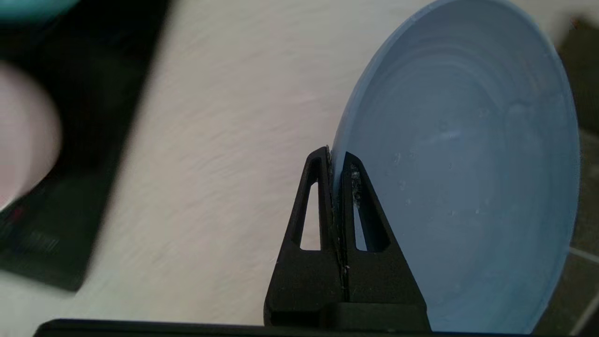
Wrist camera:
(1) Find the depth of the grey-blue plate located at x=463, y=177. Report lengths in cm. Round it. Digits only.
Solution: 19
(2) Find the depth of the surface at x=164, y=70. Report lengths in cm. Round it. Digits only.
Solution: 23
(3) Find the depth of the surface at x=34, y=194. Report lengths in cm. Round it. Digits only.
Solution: 24
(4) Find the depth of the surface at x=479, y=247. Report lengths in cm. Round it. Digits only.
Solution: 20
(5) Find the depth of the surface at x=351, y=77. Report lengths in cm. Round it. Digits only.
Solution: 24
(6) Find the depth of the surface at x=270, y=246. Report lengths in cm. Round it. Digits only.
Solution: 27
